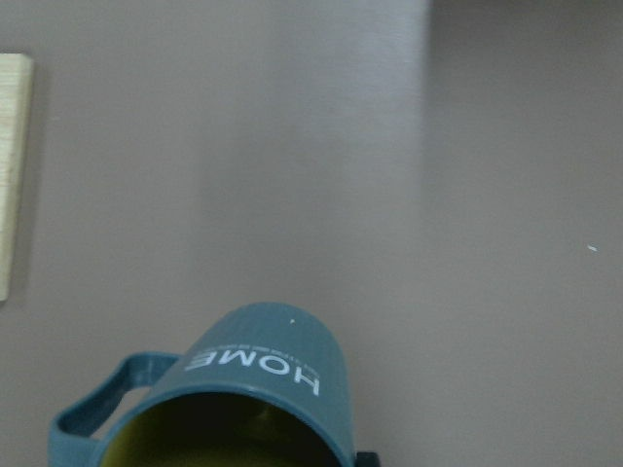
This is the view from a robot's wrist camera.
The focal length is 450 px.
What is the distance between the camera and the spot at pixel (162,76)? 43.0 cm
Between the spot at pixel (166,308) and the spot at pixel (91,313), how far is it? 7.1 cm
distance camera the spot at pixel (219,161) 41.7 cm
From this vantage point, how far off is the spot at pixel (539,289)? 38.0 cm
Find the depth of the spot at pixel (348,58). 41.5 cm
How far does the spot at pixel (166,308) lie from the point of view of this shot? 40.8 cm
